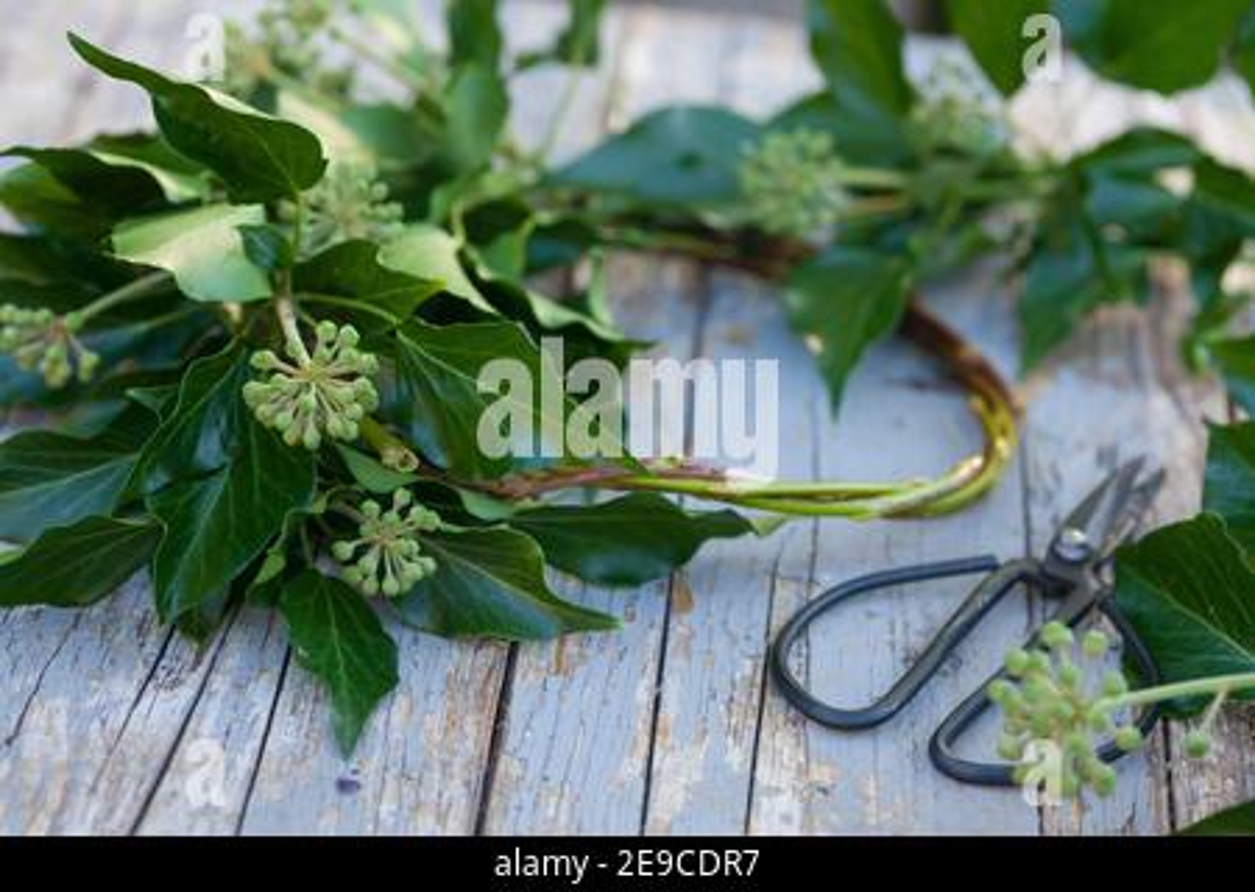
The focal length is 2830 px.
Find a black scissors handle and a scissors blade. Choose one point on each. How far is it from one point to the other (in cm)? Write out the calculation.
Black scissors handle: pixel (930, 653), depth ≈ 83.4 cm
Scissors blade: pixel (1108, 511), depth ≈ 91.1 cm
Difference across the image ≈ 7.7 cm
Depth difference = 91.1 − 83.4 = 7.7 cm
Total distance = √(difference across the image² + depth difference²) = √(7.7² + 7.7²) = 10.9 cm
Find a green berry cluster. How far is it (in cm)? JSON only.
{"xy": [1063, 712], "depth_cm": 73.9}
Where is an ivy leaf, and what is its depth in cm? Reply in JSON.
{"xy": [221, 132], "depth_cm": 81.1}
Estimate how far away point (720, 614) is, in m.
0.860
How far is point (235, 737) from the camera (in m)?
0.801
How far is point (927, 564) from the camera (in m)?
0.876
